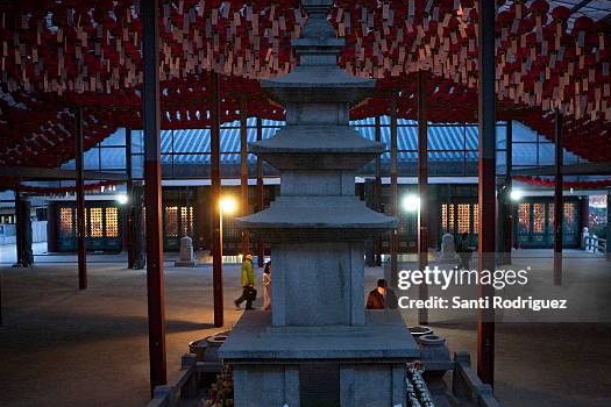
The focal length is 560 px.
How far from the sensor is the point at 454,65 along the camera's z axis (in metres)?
12.3

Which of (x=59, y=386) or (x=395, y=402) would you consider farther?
(x=59, y=386)

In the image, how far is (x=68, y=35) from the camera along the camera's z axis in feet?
33.4

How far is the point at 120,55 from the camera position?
448 inches

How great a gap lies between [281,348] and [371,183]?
19779 millimetres

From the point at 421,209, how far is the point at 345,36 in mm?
5354

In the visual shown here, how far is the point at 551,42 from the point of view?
995cm

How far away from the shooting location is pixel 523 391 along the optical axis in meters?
9.37

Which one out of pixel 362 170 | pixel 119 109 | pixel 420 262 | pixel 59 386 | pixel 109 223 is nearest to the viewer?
pixel 59 386

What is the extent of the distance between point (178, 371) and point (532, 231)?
26.0 m

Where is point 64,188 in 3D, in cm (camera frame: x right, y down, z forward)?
(-1188, -71, 2775)

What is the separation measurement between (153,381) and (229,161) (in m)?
19.1

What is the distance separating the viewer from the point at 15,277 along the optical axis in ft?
77.9

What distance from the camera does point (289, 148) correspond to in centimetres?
669

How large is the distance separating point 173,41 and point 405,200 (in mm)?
20179

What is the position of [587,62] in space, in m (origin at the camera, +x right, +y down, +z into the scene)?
(5.28, -2.65, 10.29)

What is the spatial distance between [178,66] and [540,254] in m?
22.9

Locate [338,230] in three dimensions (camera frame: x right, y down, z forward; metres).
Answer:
(0.39, 0.33, 6.60)

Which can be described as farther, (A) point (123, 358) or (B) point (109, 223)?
(B) point (109, 223)

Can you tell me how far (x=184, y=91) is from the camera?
671 inches

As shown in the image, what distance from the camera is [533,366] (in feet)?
35.1

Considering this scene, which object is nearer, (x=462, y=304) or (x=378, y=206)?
(x=462, y=304)

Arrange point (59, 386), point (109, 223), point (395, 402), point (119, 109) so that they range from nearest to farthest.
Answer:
point (395, 402) → point (59, 386) → point (119, 109) → point (109, 223)
